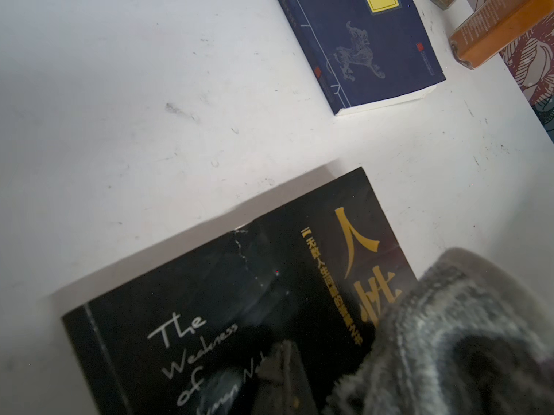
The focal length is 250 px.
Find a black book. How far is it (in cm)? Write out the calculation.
Location: (301, 277)
Opposite edges: (98, 407), (404, 256)
Size in pixels = sqrt((404 - 98)**2 + (407 - 256)**2) = 341 px
Real size ~ 14.8 cm
Distance from the camera = focal length * real size / size in pixels = 250 * 14.8 / 341 = 10.9 cm
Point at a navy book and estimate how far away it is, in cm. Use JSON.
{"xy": [364, 41], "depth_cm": 20.4}
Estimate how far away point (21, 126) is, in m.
0.092
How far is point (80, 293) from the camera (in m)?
0.087
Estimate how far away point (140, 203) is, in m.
0.103
